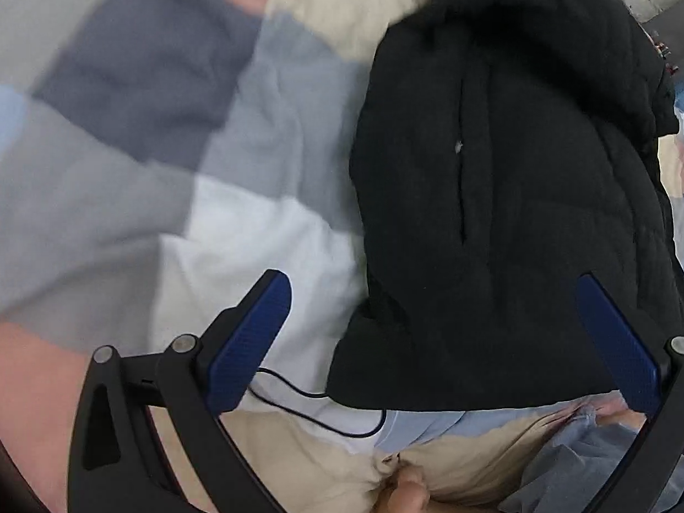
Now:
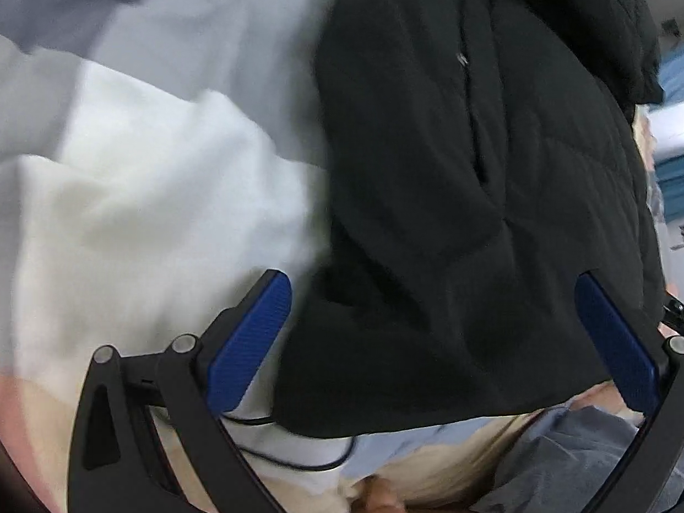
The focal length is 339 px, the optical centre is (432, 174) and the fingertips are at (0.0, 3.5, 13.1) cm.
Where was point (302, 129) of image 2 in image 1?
[347, 210]
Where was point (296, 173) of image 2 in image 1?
[344, 240]
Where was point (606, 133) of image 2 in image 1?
[597, 180]
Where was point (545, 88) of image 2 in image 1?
[535, 154]
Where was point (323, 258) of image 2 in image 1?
[364, 294]
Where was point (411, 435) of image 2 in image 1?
[432, 420]
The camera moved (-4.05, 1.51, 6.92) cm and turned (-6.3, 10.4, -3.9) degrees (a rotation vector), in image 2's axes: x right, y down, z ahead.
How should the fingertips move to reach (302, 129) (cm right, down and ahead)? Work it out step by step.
Match in image 1: (347, 210)
Lens distortion: too large to triangulate
Depth ≈ 13.7 cm
Right of the camera ≈ -5.6 cm
Down from the camera ≈ -1.9 cm
From the fingertips = (right, down, depth) − fingertips = (-5.6, -1.9, 13.7) − (0.0, 3.5, 13.1) = (-5.6, -5.4, 0.6) cm
Is that point where the fingertips would close? no
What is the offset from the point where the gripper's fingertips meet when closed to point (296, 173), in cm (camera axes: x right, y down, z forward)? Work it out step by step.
Match in image 1: (344, 240)
Lens distortion: too large to triangulate
Depth ≈ 12.5 cm
Right of the camera ≈ -5.3 cm
Down from the camera ≈ 0.0 cm
From the fingertips = (right, down, depth) − fingertips = (-5.3, 0.0, 12.5) − (0.0, 3.5, 13.1) = (-5.3, -3.5, -0.6) cm
Is that point where the fingertips would close? no
